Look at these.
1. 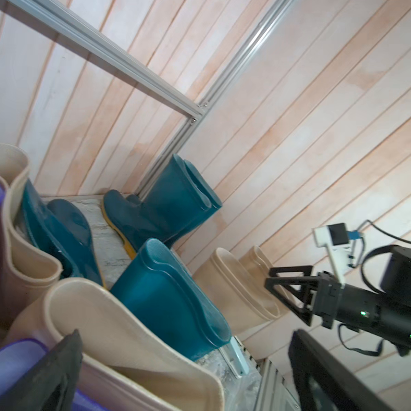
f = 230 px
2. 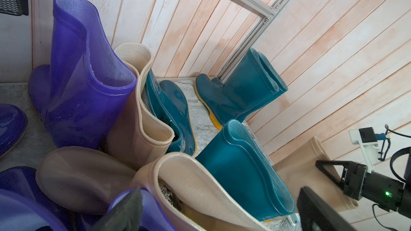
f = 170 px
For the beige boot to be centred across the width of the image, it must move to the left.
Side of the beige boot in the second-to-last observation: left.
